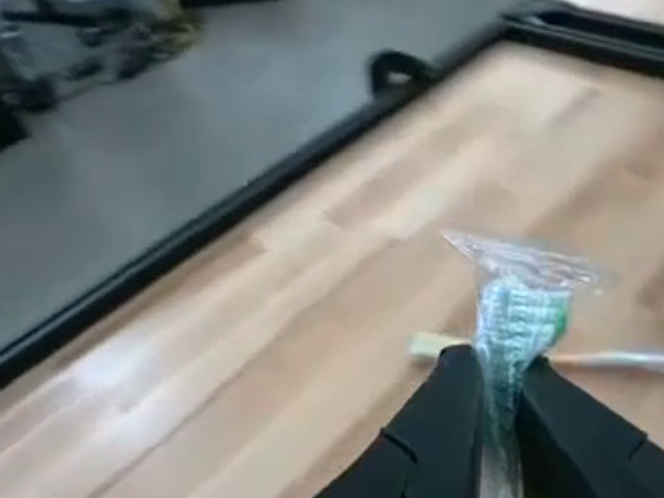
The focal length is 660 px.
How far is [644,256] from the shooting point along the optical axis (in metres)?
0.46

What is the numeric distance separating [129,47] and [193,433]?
288.0cm

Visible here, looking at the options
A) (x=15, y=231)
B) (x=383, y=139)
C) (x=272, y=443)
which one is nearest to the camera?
(x=272, y=443)

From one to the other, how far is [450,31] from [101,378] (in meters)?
2.38

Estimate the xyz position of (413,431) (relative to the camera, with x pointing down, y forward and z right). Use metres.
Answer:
(0.021, 0.075, 0.010)

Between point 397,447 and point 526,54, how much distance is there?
71.3 cm

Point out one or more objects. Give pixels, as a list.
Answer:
- wrapped green toothbrush (519, 323)

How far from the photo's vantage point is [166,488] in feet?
1.36

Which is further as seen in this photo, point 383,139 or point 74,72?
point 74,72

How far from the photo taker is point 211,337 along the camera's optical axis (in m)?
0.50

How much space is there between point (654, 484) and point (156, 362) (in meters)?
0.46

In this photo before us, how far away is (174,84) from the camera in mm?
2747

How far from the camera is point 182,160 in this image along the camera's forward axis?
2.31m

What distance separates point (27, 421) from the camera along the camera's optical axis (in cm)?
48.0

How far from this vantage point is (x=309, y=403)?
0.43 meters

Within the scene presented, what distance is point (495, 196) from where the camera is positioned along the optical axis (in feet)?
1.79

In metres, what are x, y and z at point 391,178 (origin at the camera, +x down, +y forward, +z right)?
(-0.063, 0.596, 0.055)

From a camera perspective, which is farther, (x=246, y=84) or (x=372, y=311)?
(x=246, y=84)
